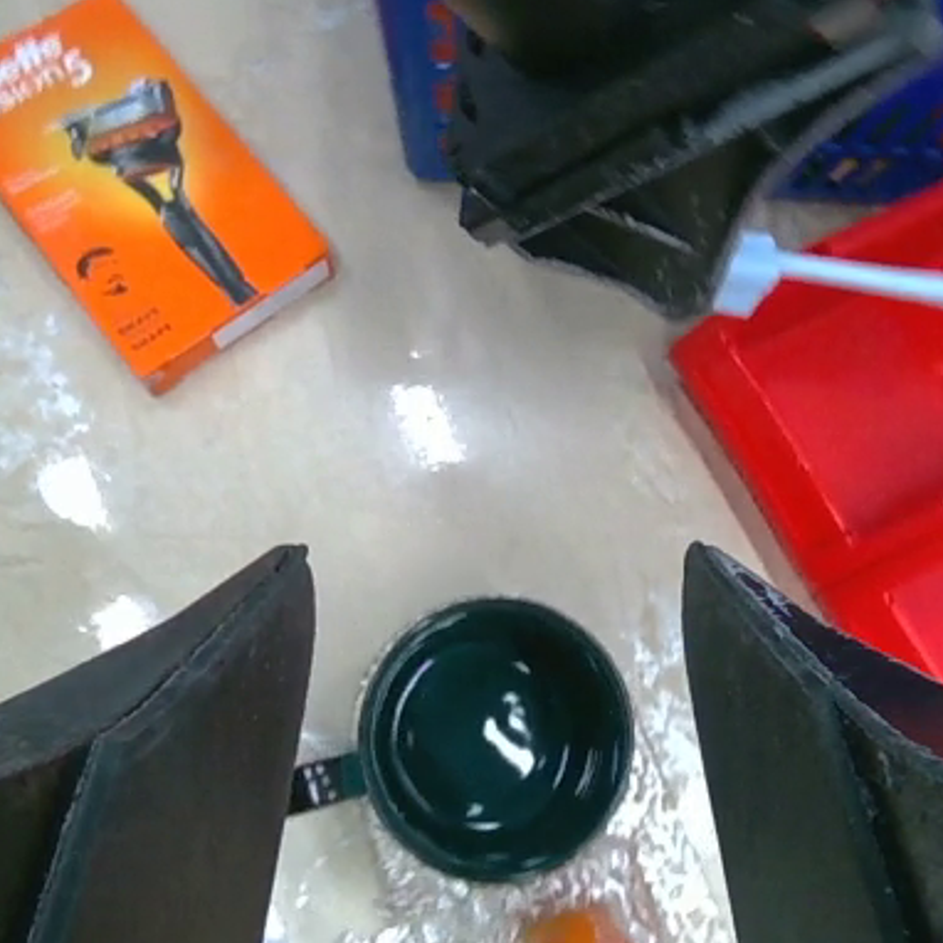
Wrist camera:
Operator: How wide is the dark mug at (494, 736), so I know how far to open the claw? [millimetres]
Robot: roughly 88 mm
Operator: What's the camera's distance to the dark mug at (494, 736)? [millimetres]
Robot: roughly 381 mm
